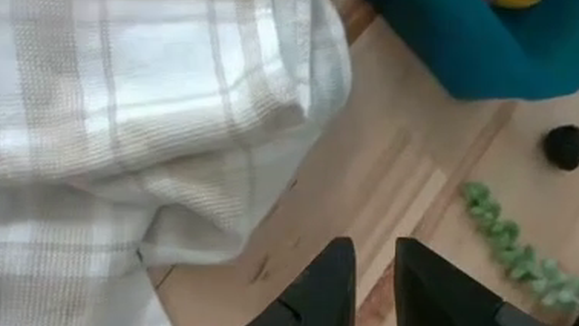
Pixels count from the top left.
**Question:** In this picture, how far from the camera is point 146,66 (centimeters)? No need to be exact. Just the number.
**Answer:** 19

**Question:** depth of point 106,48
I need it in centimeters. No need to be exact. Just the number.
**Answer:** 19

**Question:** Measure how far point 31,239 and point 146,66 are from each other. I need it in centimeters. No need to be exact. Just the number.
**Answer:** 7

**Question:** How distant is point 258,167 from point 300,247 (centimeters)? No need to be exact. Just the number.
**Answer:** 6

